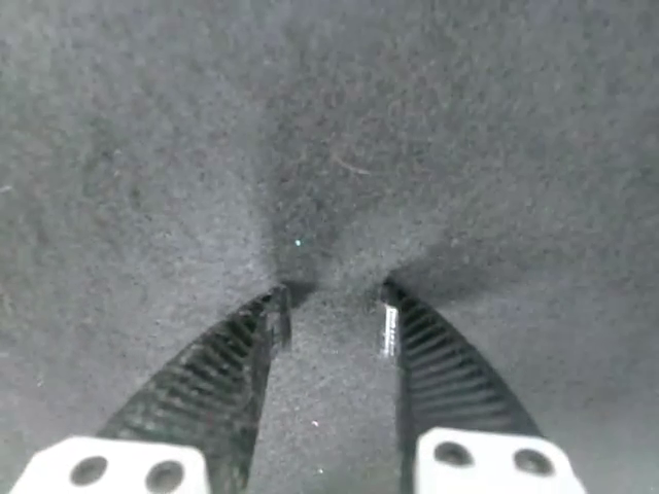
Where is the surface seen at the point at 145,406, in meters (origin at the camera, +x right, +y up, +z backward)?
(-0.033, -0.031, -0.088)

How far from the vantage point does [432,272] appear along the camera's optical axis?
0.425 feet

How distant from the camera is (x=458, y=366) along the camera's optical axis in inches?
3.85

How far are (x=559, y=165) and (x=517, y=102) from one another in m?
0.02

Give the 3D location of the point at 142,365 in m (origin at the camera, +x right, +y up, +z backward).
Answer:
(-0.059, -0.040, -0.152)

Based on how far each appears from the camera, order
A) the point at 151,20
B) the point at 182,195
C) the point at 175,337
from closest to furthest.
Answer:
the point at 151,20
the point at 182,195
the point at 175,337

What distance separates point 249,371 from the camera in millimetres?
97

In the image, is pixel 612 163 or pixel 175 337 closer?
pixel 612 163

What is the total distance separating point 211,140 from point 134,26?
28 mm

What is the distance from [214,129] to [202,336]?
1.88 inches

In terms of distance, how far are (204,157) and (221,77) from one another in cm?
2.0

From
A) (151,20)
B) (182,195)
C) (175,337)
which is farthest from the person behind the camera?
(175,337)

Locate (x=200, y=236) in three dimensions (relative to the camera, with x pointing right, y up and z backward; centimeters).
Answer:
(-3.3, 0.2, -12.6)

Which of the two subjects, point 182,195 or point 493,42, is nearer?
point 493,42

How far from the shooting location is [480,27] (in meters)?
0.10

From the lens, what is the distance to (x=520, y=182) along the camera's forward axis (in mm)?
114

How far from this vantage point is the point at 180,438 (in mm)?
81

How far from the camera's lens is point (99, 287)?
0.446 ft

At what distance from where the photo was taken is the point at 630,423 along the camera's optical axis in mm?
159

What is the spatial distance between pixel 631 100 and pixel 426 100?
45 mm

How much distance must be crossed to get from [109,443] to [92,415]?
0.322ft

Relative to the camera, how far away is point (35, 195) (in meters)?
0.12

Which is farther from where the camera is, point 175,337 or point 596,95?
point 175,337
